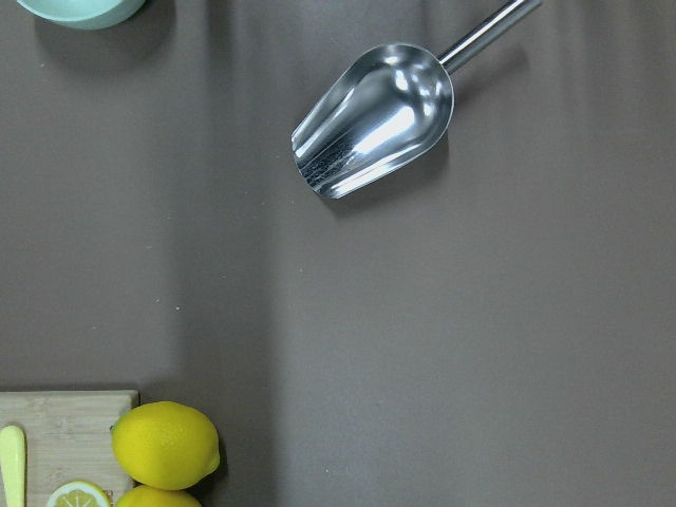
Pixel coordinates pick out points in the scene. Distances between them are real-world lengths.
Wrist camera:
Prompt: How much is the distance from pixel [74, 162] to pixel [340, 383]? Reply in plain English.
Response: My estimate is 0.32m.

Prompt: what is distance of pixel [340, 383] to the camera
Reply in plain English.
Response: About 0.44m from the camera.

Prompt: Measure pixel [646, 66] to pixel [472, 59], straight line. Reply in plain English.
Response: About 0.15m apart.

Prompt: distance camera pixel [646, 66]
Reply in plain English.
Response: Pixel [646, 66] sits about 0.43m away.

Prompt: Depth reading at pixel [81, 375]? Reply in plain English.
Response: Looks like 0.45m.

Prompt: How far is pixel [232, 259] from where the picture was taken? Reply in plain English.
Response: It's about 0.44m away.

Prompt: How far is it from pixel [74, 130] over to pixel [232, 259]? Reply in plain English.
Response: It comes to 0.19m.

